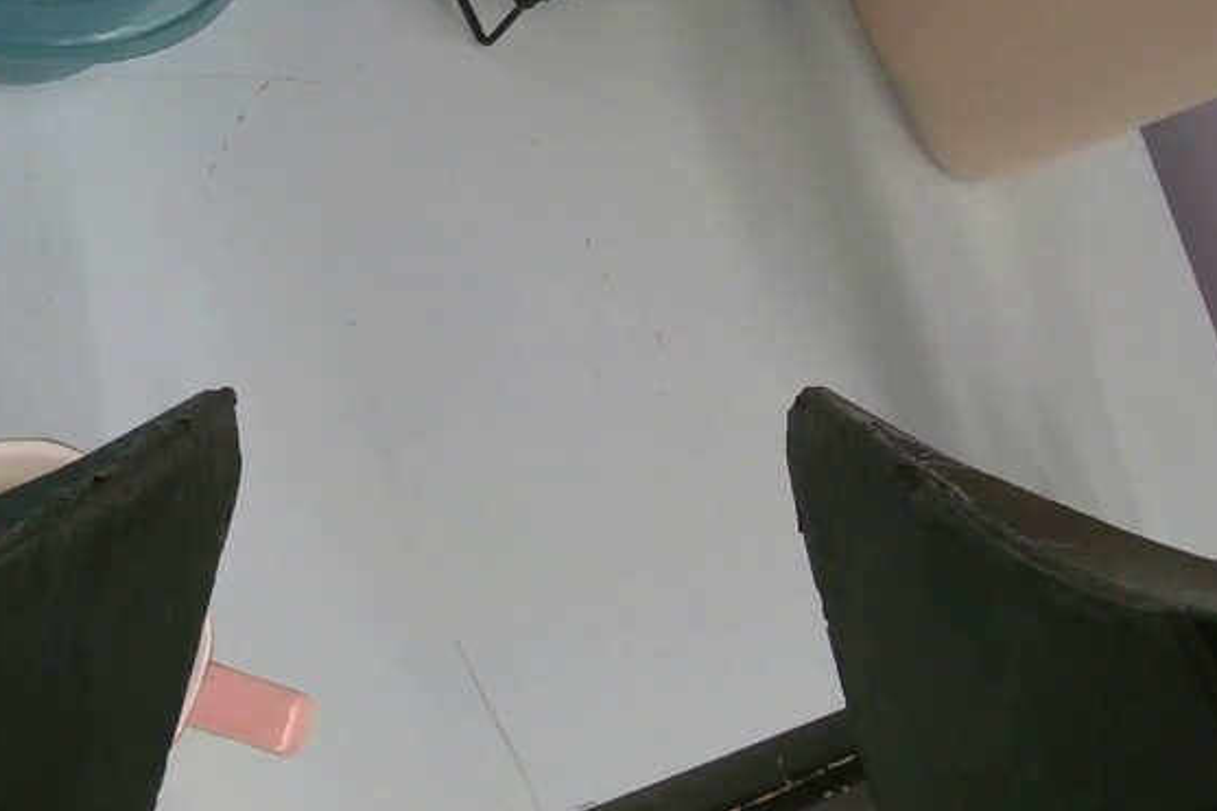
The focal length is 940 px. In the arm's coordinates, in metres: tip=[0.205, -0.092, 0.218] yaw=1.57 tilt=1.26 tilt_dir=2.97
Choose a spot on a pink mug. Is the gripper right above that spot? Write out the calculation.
Pink mug: at (239, 707)
Where the gripper would land: (223, 535)
Gap right in the picture ≈ -0.012 m
Gap up in the picture ≈ -0.050 m
Picture right, in the arm's axes = (cos(yaw), sin(yaw)) = (cos(1.57), sin(1.57)) = (0.001, 1.000)
Picture up, in the arm's axes = (-sin(yaw), cos(yaw)) = (-1.000, 0.001)
Move = gap right · picture right + gap up · picture up = -0.012 · (0.001, 1.000) + (-0.050) · (-1.000, 0.001) = (0.050, -0.012) m
Goal = tip + move = (0.205, -0.092) + (0.050, -0.012) = (0.255, -0.104) m
Length of the move = √(0.050² + (-0.012)²) = 0.051 m
Lined up (within 0.02 m)? 0.051 ≥ 0.02, so no
